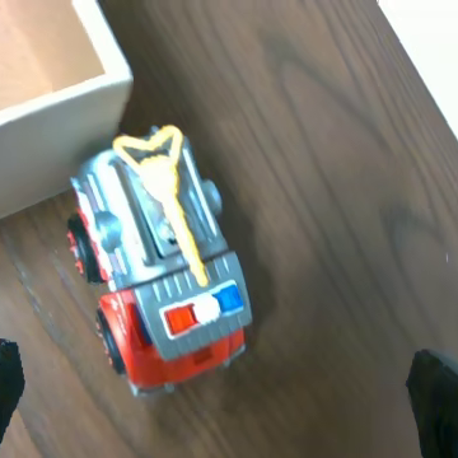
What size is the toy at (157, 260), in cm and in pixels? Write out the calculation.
Real size: about 9.4 cm
Edges: (119, 138), (193, 376)
Size in pixels = sqrt((193 - 119)^2 + (376 - 138)^2) = 249 px
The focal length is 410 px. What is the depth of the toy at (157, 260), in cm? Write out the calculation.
Distance from the camera = focal length * real size / size in pixels = 410 * 9.4 / 249 = 15.5 cm
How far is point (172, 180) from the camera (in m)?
0.142
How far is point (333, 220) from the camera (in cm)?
25.5
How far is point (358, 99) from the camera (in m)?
0.277
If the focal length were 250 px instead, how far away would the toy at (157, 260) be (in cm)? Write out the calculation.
Distance from the camera = focal length * real size / size in pixels = 250 * 9.4 / 249 = 9.4 cm
